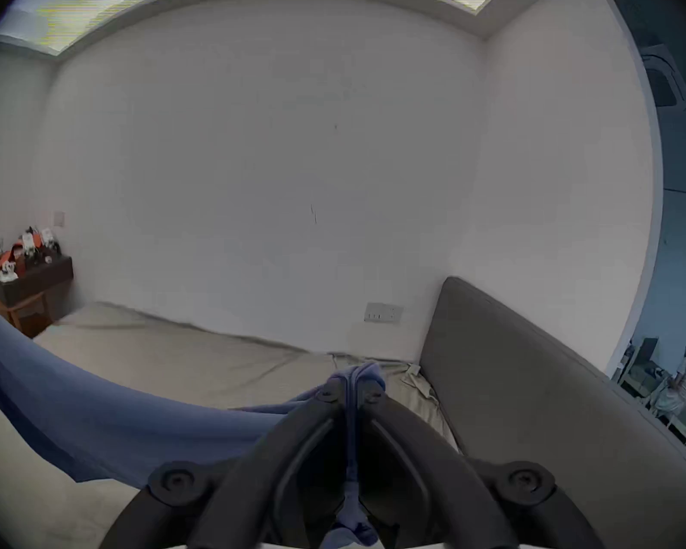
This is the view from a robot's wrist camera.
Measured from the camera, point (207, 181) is nine hundred thirty-six millimetres away.
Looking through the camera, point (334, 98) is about eight hundred eighty millimetres away.
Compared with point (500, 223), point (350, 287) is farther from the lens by two hundred ninety-four millimetres.
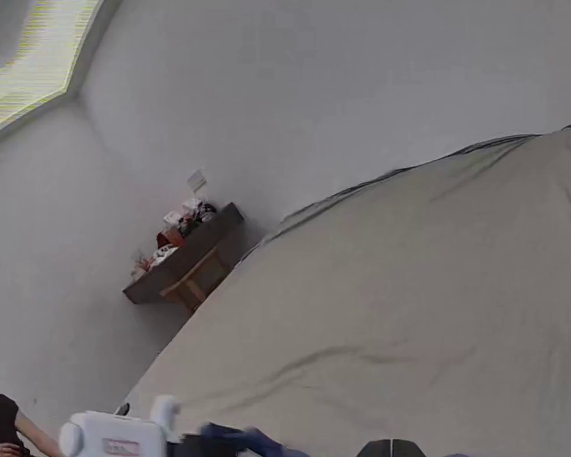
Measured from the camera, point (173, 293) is one thousand eight hundred thirty-seven millimetres away.
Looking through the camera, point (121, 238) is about two thousand four hundred twelve millimetres away.
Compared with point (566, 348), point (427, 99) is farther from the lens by nine hundred twenty-one millimetres.
